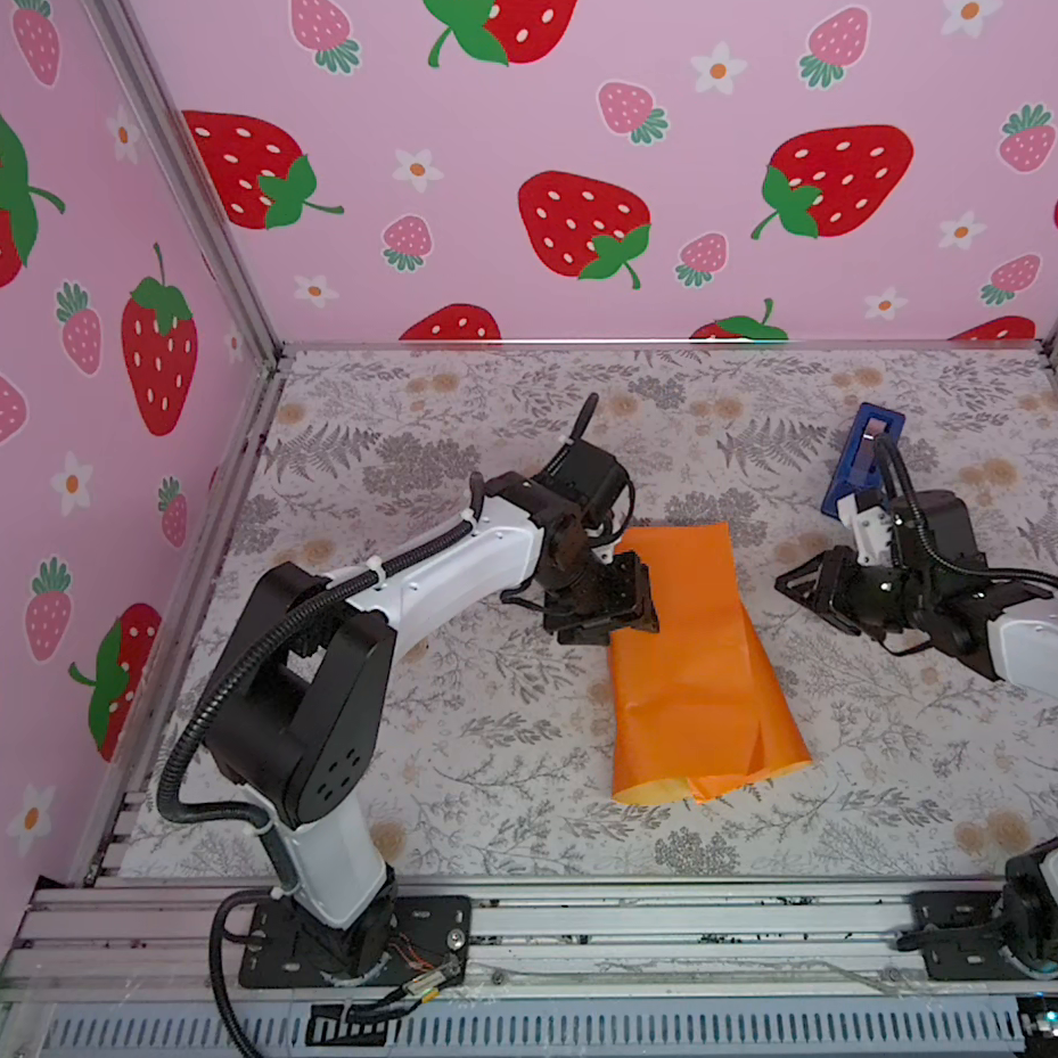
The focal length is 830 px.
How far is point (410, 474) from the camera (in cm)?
109.2
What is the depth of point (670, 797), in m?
0.834
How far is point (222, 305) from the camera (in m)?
1.172
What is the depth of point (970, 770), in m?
0.855
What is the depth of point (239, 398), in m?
1.225
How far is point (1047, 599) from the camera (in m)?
0.650
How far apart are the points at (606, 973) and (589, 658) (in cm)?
29.8
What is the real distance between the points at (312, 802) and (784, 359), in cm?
92.3
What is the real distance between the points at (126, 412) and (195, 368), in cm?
15.5
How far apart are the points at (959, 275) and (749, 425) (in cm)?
37.6
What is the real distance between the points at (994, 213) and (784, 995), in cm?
94.1
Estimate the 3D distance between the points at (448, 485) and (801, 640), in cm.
48.3
